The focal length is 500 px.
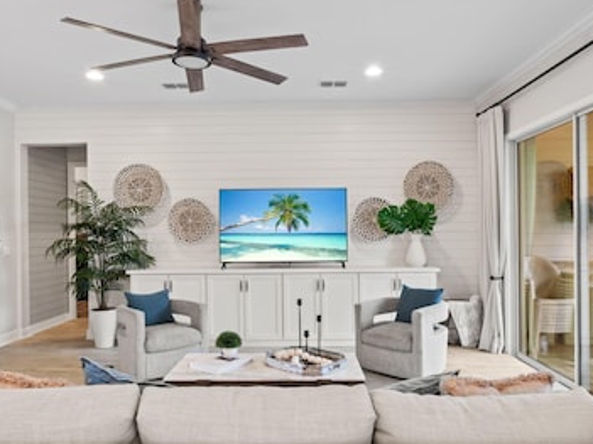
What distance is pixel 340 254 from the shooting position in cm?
558

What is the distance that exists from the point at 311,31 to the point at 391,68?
45.1 inches

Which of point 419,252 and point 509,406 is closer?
point 509,406

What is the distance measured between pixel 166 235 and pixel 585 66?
4.39 metres

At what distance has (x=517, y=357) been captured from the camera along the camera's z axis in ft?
16.3

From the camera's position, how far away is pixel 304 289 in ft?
17.3

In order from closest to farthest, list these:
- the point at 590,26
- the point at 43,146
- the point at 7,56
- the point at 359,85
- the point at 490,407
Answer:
the point at 490,407
the point at 590,26
the point at 7,56
the point at 359,85
the point at 43,146

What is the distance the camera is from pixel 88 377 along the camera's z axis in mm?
1962

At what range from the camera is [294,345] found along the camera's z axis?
5.14 m

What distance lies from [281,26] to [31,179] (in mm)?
4146

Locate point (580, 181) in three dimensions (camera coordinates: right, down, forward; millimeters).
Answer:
(2199, -311, 3903)

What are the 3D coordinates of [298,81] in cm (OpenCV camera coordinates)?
(2, -139, 500)

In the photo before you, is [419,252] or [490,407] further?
[419,252]

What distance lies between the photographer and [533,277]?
4.79 m

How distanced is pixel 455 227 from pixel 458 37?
2.42 meters

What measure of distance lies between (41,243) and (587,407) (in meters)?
6.48

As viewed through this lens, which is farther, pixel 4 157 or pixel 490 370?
pixel 4 157

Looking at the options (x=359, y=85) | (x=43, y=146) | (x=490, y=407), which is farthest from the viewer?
(x=43, y=146)

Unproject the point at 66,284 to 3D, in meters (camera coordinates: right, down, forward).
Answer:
(-3.27, 0.90, 7.12)

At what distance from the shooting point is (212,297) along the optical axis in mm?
5303

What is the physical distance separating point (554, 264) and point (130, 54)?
13.2 feet

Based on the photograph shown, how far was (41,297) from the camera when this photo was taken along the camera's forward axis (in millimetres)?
6405

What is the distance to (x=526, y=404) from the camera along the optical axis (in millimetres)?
1442
